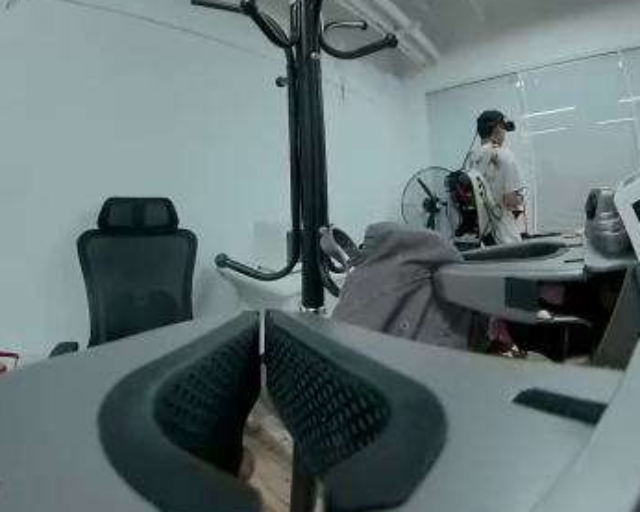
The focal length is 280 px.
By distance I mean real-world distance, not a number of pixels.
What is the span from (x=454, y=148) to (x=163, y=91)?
10.801 ft

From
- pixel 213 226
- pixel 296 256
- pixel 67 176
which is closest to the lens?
pixel 296 256

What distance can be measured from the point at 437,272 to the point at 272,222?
1.302 metres

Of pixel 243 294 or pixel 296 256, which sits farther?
pixel 243 294

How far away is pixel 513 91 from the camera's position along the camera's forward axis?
8.665 feet

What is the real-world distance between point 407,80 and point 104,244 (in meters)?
3.990

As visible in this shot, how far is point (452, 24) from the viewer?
2797 millimetres

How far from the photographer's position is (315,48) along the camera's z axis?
33.2cm

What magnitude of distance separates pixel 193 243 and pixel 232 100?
0.984 metres

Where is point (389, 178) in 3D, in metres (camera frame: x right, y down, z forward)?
(0.808, -0.851, 3.130)

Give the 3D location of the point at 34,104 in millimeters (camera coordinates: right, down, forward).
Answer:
(-1291, -614, 734)

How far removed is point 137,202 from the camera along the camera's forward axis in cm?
111.1

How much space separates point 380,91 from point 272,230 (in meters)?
2.484

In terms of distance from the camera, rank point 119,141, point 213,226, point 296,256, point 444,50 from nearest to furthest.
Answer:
1. point 296,256
2. point 119,141
3. point 213,226
4. point 444,50

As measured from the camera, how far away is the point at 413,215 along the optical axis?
3185mm

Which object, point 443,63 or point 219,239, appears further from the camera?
point 443,63

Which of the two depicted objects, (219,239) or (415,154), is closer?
(219,239)

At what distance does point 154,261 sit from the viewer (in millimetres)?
1152

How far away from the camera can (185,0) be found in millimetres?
1139

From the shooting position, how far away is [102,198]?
1103 millimetres

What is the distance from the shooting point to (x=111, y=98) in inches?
39.63

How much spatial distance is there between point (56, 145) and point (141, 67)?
633 mm

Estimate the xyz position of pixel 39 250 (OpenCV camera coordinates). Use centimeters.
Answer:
(-126.5, 6.3, 92.6)
